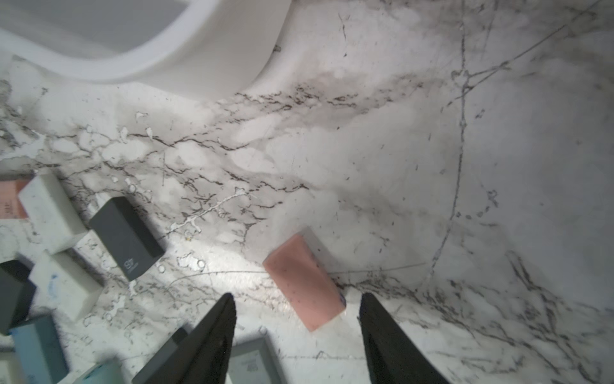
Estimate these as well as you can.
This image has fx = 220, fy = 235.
1. What's the left-right and up-down distance between where the gripper is pointing and the pale grey eraser seen at (54, 218)? Measure in centimeters. Roughly is fine. Don't use digits.
left sixteen centimetres, up one centimetre
2. So how far away from us is the pale grey eraser seen at (54, 218) in this picture? Measure in centimeters. Roughly is fine. Don't use digits.
fourteen centimetres
3. How close are the fingertips to the dark eraser seen at (135, 250), distance-wise? Measure in centimeters. Roughly is fine. Don't use digits.
eleven centimetres
